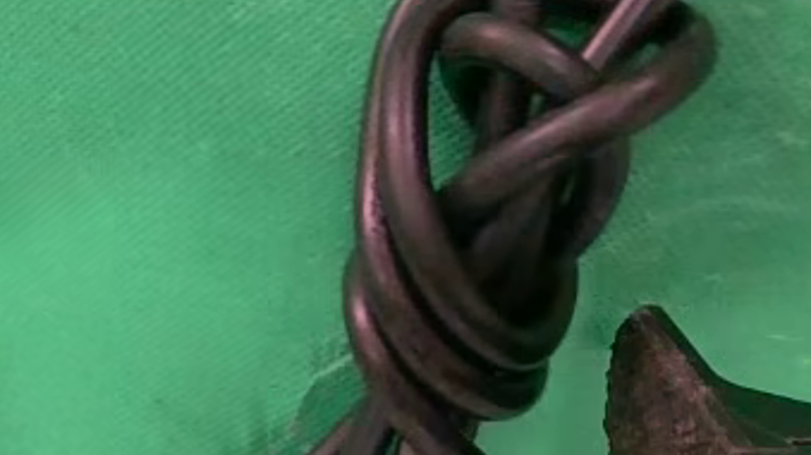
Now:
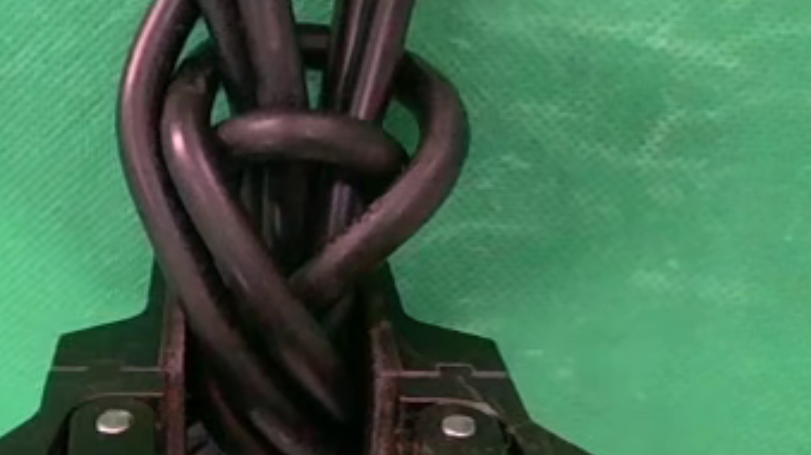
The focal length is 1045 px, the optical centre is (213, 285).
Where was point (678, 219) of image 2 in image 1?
out of view
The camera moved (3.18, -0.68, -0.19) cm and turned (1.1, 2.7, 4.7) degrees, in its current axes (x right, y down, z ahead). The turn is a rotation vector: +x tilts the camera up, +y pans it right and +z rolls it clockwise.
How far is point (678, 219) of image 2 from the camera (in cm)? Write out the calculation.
Same point in image 1: out of view, so can't triangulate
Depth by eye ≈ 16.7 cm
